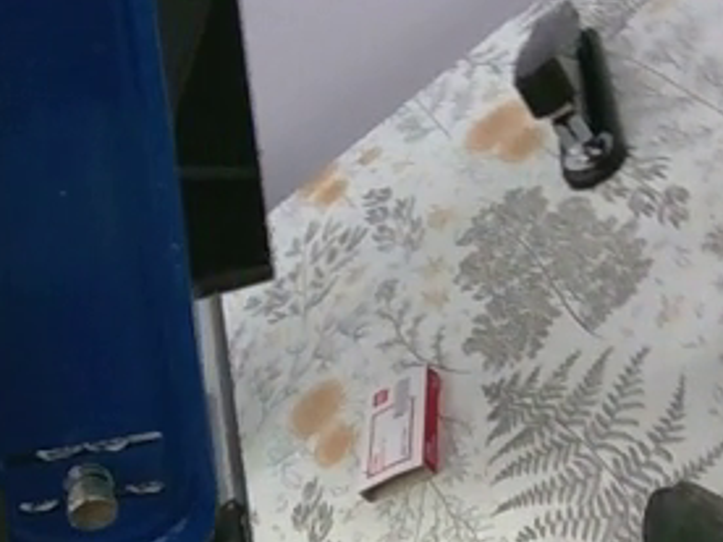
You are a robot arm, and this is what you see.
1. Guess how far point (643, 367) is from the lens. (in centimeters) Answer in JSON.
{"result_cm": 49.8}
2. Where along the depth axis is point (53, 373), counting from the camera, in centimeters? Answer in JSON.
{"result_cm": 13.9}
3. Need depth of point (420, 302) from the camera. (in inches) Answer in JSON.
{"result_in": 25.4}
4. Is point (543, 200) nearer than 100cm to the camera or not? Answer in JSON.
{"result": true}
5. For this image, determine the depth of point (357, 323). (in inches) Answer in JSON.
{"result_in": 26.6}
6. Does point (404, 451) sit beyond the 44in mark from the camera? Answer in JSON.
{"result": false}
